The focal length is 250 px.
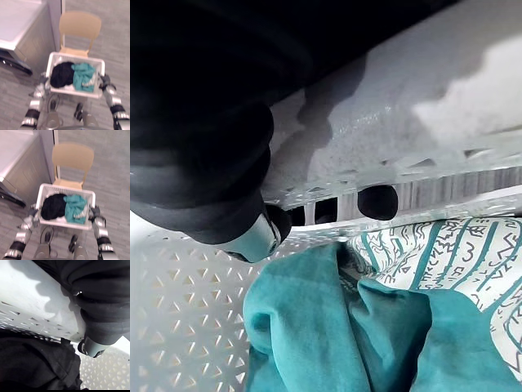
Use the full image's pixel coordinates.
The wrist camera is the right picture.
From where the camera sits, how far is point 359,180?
8.1cm

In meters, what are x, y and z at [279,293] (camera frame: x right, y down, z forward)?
(-0.029, 0.062, 0.154)

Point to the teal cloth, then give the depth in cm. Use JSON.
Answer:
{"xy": [334, 334], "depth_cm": 14.0}

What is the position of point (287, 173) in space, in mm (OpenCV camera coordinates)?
(-12, -7, 77)

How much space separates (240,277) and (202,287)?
2.5 cm

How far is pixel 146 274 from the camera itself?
131mm

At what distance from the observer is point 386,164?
68 millimetres

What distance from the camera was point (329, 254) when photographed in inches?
7.11

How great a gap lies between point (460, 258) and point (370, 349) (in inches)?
2.87

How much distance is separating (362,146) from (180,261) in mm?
138

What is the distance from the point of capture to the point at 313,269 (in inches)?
6.62

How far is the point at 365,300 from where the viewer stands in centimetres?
15.3

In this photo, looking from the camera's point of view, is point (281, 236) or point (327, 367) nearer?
point (281, 236)

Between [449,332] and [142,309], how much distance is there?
0.17 metres

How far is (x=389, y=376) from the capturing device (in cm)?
13.8

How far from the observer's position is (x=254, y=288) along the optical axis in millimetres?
158

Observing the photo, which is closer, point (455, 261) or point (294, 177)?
point (294, 177)
